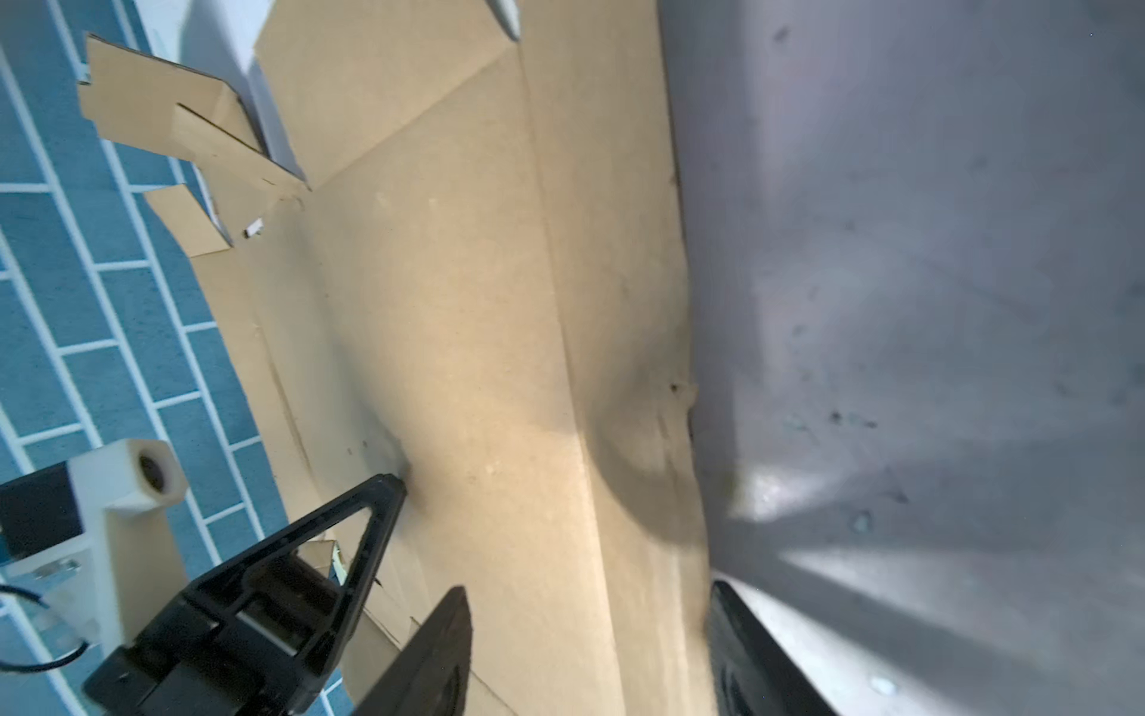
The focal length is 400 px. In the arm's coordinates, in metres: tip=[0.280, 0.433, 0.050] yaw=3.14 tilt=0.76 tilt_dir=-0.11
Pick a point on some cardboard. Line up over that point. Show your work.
Cardboard: pixel (464, 311)
Spot straight below the gripper: (635, 548)
Error right in the picture ≈ -0.072 m
Error up in the picture ≈ 0.049 m
Picture right, in the arm's axes = (cos(yaw), sin(yaw)) = (cos(3.14), sin(3.14)) = (-1.000, 0.002)
Picture up, in the arm's axes = (-sin(yaw), cos(yaw)) = (-0.002, -1.000)
Move = error right * picture right + error up * picture up = -0.072 * (-1.000, 0.002) + 0.049 * (-0.002, -1.000) = (0.072, -0.049) m
Goal = tip + move = (0.280, 0.433) + (0.072, -0.049) = (0.352, 0.384) m
Distance to move = sqrt(0.072^2 + (-0.049)^2) = 0.087 m
Lined up before moving (within 0.02 m)? 0.087 >= 0.02, so no
